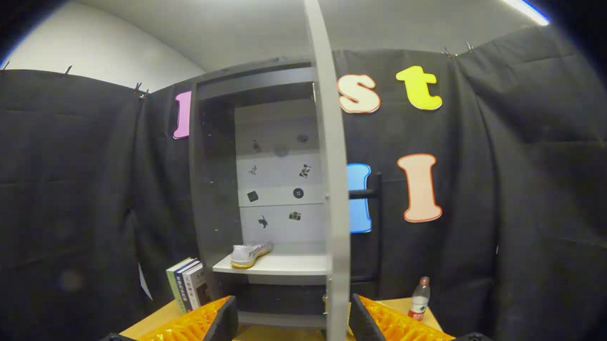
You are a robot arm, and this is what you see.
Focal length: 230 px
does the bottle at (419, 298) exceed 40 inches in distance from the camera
No.

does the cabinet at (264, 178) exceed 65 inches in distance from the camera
No.

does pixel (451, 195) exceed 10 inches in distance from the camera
Yes.

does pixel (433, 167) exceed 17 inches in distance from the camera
Yes.

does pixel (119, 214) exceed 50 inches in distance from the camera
No.

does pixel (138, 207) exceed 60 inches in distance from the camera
No.

